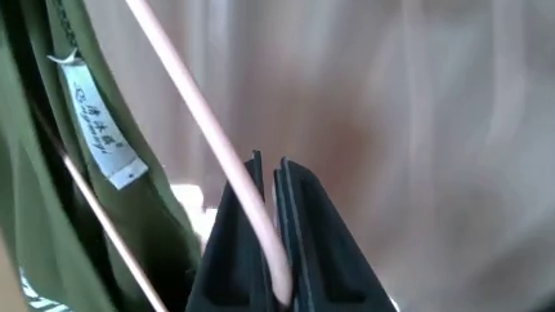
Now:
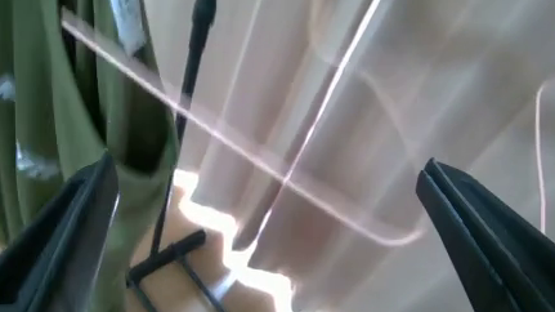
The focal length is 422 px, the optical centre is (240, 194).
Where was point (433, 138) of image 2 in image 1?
[324, 57]
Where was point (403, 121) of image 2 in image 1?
[291, 50]
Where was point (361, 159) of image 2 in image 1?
[268, 98]
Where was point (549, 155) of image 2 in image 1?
[432, 39]
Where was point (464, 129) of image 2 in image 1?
[348, 39]
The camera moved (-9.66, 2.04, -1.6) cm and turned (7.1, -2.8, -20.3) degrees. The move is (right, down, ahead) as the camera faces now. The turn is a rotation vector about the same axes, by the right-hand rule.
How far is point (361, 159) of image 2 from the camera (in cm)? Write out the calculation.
Same point in image 1: (268, 98)
Lens distortion: small
Without the rotation = (268, 98) rotated by (-7.1, 2.8, 20.3) degrees = (310, 169)
Disparity in x = 310 − 361 = -51 px
Pixels from centre = 310 − 240 = 70 px
Depth = (focal length × move right − pixels from centre × move ahead) / disparity = (422 × (-9.66) − 70 × (-1.6)) / (-51) = (-4076.52 − (-112)) / (-51) = -3964.52 / (-51) = 77.7 cm
